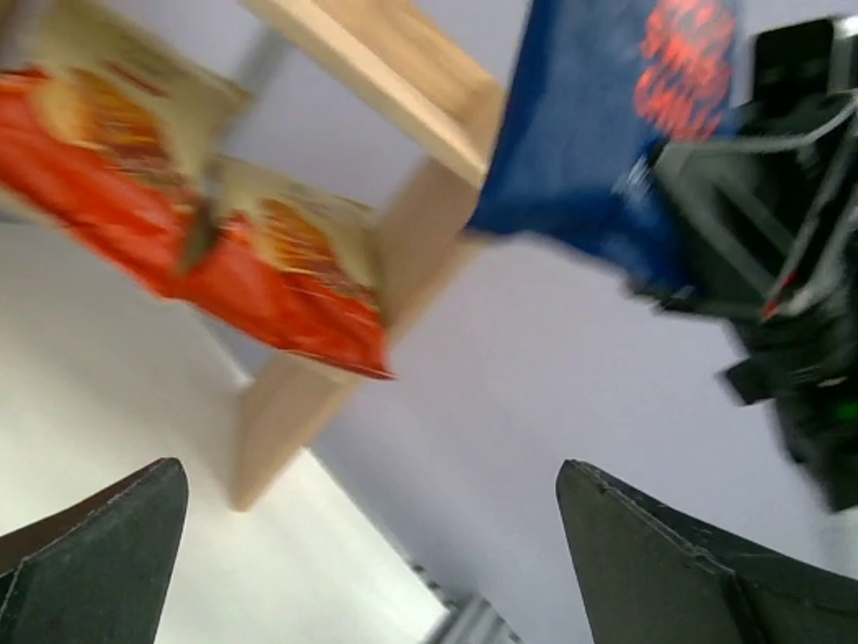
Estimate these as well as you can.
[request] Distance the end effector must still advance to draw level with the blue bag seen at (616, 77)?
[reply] 13.1 cm
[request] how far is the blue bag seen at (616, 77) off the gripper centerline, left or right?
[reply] 7.7 cm right
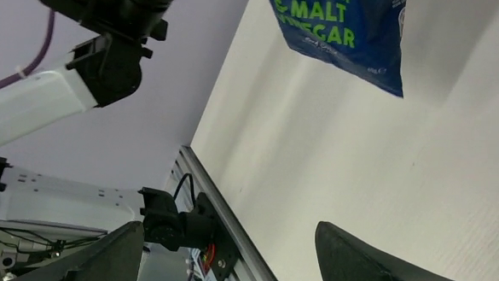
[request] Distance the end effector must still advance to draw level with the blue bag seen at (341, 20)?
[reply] 16.9 cm
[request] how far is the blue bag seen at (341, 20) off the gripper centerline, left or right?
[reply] 8.4 cm right
